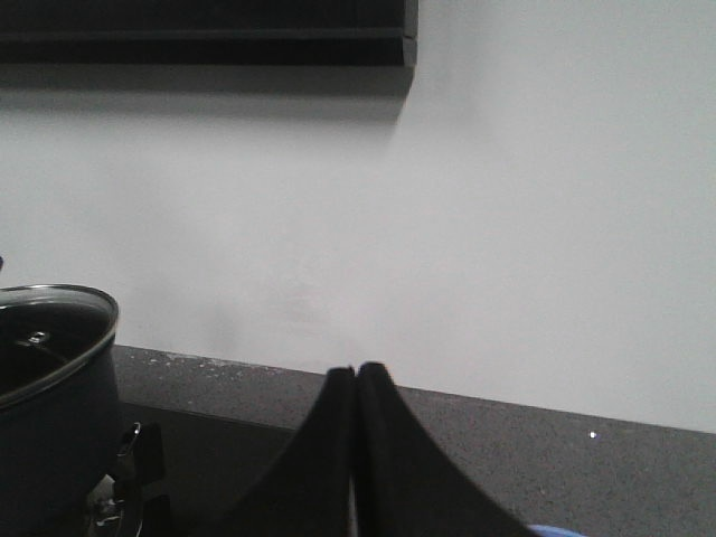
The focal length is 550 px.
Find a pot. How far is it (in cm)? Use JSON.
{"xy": [60, 424], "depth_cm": 30.3}
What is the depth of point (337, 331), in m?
0.564
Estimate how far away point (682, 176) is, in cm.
43.2
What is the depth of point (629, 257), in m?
0.463
